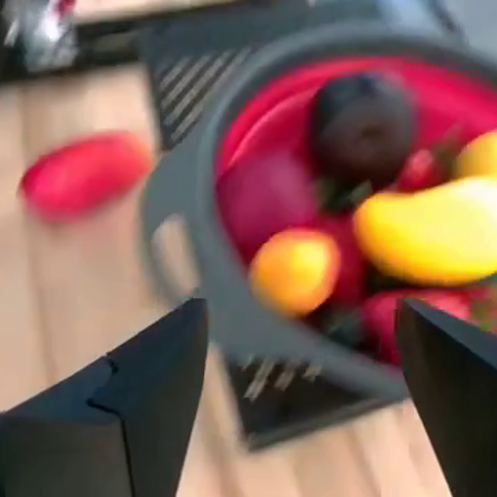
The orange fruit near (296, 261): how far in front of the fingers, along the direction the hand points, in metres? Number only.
0.057
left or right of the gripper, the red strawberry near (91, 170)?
left
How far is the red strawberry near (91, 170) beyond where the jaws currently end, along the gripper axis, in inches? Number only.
11.7
